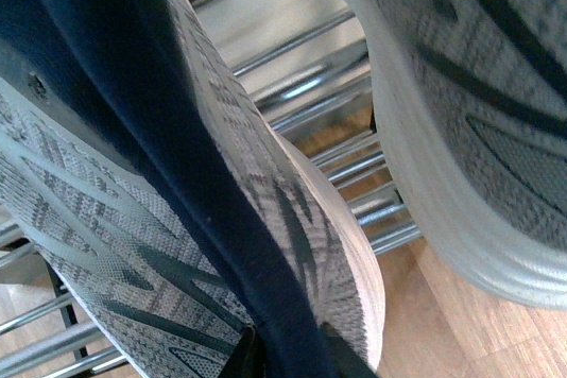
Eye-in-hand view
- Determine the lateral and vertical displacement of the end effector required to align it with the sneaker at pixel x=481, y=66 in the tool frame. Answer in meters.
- Right by 0.044 meters, up by 0.057 meters.
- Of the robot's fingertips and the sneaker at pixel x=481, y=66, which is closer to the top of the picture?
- The sneaker at pixel x=481, y=66.
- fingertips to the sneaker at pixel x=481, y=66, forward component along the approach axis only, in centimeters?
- Around 2.5 centimeters.
